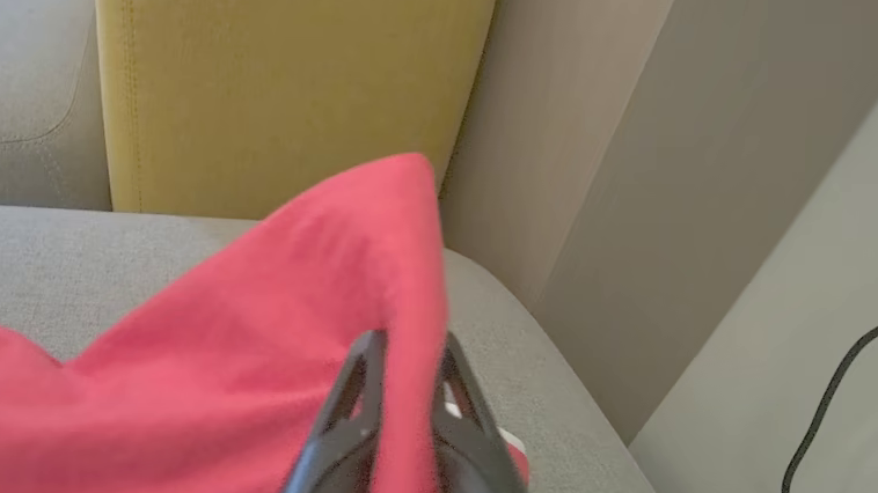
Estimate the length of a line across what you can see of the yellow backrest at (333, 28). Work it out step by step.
True span ≈ 29.4 cm
Endpoints: (99, 28), (487, 28)
Span in the image = 487 - 99 = 388 px
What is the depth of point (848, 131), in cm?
44.2
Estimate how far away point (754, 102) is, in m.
0.392
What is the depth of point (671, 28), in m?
0.339
